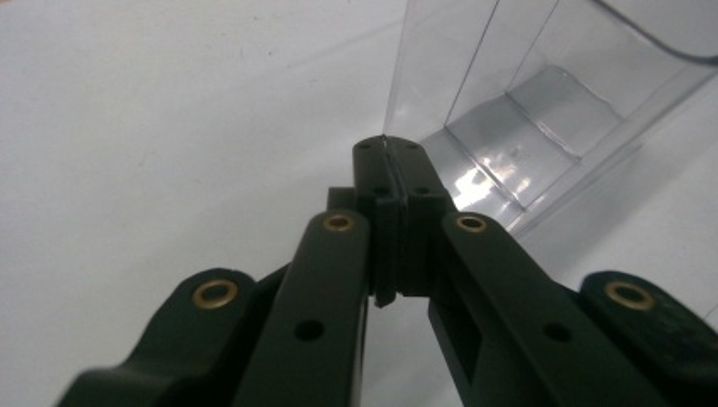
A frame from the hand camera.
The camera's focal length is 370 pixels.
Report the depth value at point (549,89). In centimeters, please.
Estimated at 19.4 centimeters.
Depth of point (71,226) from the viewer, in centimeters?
It's roughly 13.5 centimeters from the lens.
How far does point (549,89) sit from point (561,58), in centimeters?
It comes to 2.3 centimeters.
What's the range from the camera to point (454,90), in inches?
Close to 7.0 inches.
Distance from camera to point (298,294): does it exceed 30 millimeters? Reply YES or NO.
YES
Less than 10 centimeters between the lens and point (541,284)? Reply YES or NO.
YES
